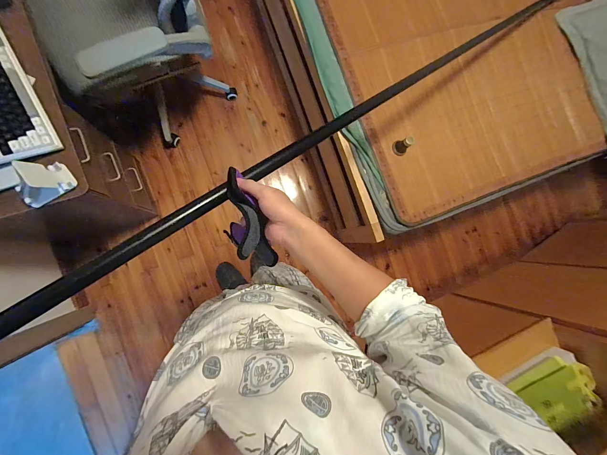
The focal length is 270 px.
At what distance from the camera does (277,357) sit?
272 mm

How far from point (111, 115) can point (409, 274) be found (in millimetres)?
1713

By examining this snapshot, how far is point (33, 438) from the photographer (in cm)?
114.9

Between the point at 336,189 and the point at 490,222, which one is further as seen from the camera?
the point at 490,222

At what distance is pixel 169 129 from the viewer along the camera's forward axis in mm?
1300

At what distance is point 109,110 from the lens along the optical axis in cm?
114.5

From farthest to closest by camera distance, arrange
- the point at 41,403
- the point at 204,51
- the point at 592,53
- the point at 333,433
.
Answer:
the point at 592,53
the point at 41,403
the point at 204,51
the point at 333,433

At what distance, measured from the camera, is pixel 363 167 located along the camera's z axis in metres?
1.076

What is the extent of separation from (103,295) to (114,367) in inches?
13.20

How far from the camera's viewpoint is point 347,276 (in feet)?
1.312

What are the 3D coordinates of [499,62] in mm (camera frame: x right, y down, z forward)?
(895, -753, 1247)

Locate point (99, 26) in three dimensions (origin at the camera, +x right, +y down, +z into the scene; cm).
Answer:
(-79.1, -78.0, 106.2)

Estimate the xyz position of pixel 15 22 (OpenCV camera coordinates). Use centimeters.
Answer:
(-69.0, -49.1, 65.5)

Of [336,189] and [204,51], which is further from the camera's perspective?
[336,189]

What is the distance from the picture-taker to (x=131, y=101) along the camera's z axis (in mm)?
1210

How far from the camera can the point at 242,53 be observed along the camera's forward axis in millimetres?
1454

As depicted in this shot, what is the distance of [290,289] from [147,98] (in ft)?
4.079

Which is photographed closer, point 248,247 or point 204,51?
point 248,247

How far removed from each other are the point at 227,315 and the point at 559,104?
1.699 meters

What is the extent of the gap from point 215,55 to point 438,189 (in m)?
1.297

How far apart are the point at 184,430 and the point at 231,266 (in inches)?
45.36

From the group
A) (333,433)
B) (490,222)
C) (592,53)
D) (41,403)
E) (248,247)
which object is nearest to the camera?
(333,433)

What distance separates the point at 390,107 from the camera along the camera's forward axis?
3.547ft
